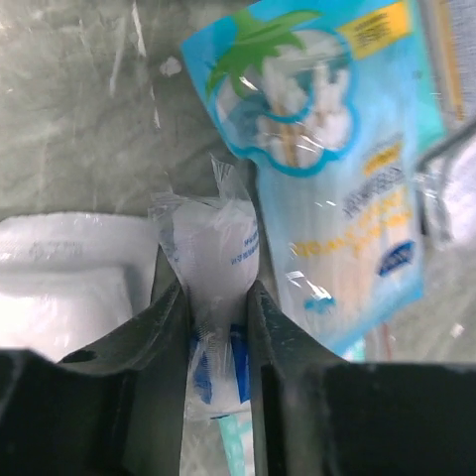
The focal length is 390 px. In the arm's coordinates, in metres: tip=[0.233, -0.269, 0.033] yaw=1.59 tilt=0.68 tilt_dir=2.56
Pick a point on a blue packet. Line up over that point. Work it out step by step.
Blue packet: at (314, 88)
Where the gripper would land: (222, 286)
Gap right in the picture ≈ 0.035 m
Gap up in the picture ≈ 0.072 m
Picture right, in the arm's axes = (cos(yaw), sin(yaw)) = (cos(1.59), sin(1.59)) = (-0.019, 1.000)
Picture up, in the arm's axes = (-sin(yaw), cos(yaw)) = (-1.000, -0.019)
Move = gap right × picture right + gap up × picture up = 0.035 × (-0.019, 1.000) + 0.072 × (-1.000, -0.019) = (-0.073, 0.034) m
Target = tip + move = (0.233, -0.269) + (-0.073, 0.034) = (0.160, -0.235) m
Distance to move = √((-0.073)² + 0.034²) = 0.081 m
Already lined up (within 0.02 m)? 0.081 ≥ 0.02, so no
